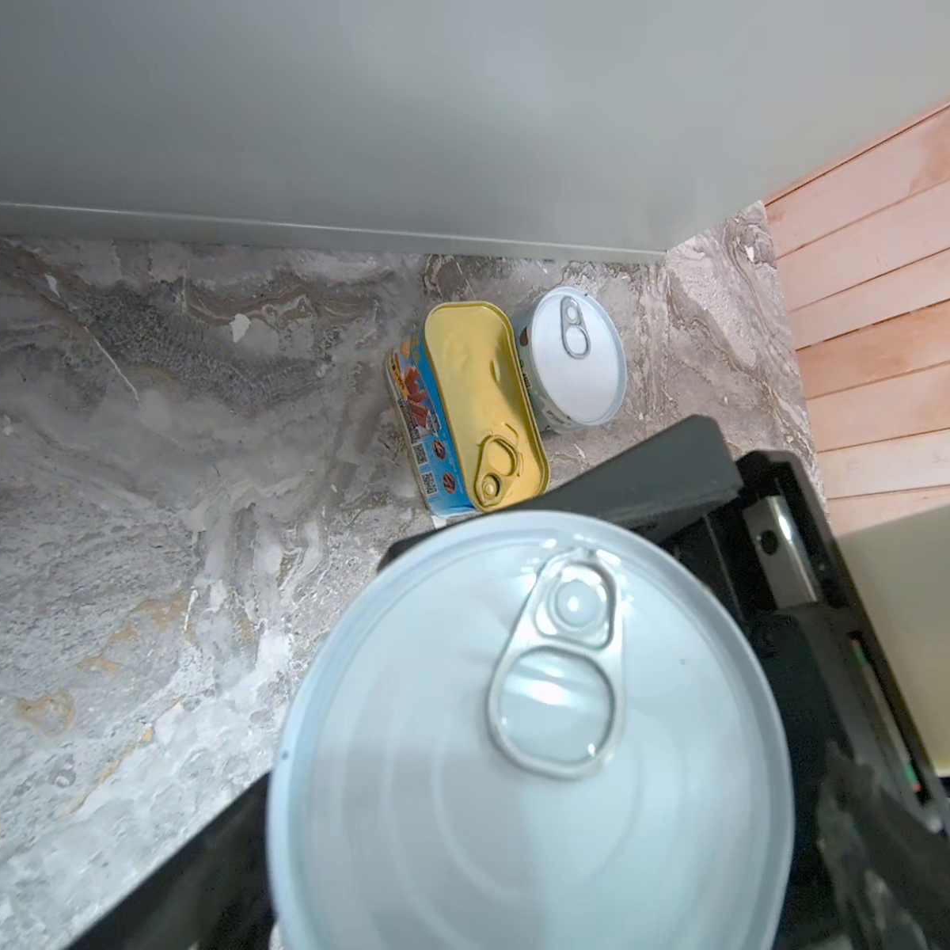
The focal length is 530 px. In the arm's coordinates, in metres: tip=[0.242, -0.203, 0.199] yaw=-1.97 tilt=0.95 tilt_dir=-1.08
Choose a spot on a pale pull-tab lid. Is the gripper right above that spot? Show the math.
Pale pull-tab lid: at (557, 678)
Spot straight below the gripper: (550, 798)
Gap right in the image: about -0.009 m
Gap up in the image: about 0.020 m
Image right, in the arm's axes = (cos(yaw), sin(yaw)) = (cos(-1.97), sin(-1.97)) = (-0.389, -0.921)
Image up, in the arm's axes = (-sin(yaw), cos(yaw)) = (0.921, -0.389)
Move = gap right * image right + gap up * image up = -0.009 * (-0.389, -0.921) + 0.020 * (0.921, -0.389) = (0.022, 0.001) m
New position = tip + move = (0.242, -0.203) + (0.022, 0.001) = (0.264, -0.202) m
Distance to move = sqrt(0.022^2 + 0.001^2) = 0.022 m
Lined up (within 0.02 m)? 0.022 >= 0.02, so no
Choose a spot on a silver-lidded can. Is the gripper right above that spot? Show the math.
Silver-lidded can: at (531, 780)
Spot straight below the gripper: (550, 798)
Gap right in the image: about -0.012 m
Gap up in the image: about 0.007 m
Image right, in the arm's axes = (cos(yaw), sin(yaw)) = (cos(-1.97), sin(-1.97)) = (-0.389, -0.921)
Image up, in the arm's axes = (-sin(yaw), cos(yaw)) = (0.921, -0.389)
Move = gap right * image right + gap up * image up = -0.012 * (-0.389, -0.921) + 0.007 * (0.921, -0.389) = (0.011, 0.008) m
New position = tip + move = (0.242, -0.203) + (0.011, 0.008) = (0.253, -0.195) m
Distance to move = sqrt(0.011^2 + 0.008^2) = 0.014 m
Lined up (within 0.02 m)? 0.014 < 0.02, so yes
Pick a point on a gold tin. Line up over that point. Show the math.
Gold tin: at (468, 331)
Spot straight below the gripper: (550, 798)
Gap right in the image: about 0.065 m, ignoring height (the point only appears left of the landing spot because of the viewpoint)
Gap up in the image: about 0.160 m
Image right, in the arm's axes = (cos(yaw), sin(yaw)) = (cos(-1.97), sin(-1.97)) = (-0.389, -0.921)
Image up, in the arm's axes = (-sin(yaw), cos(yaw)) = (0.921, -0.389)
Move = gap right * image right + gap up * image up = 0.065 * (-0.389, -0.921) + 0.160 * (0.921, -0.389) = (0.122, -0.122) m
New position = tip + move = (0.242, -0.203) + (0.122, -0.122) = (0.364, -0.325) m
Distance to move = sqrt(0.122^2 + (-0.122)^2) = 0.173 m
Lined up to begin with (within 0.02 m)? 0.173 >= 0.02, so no
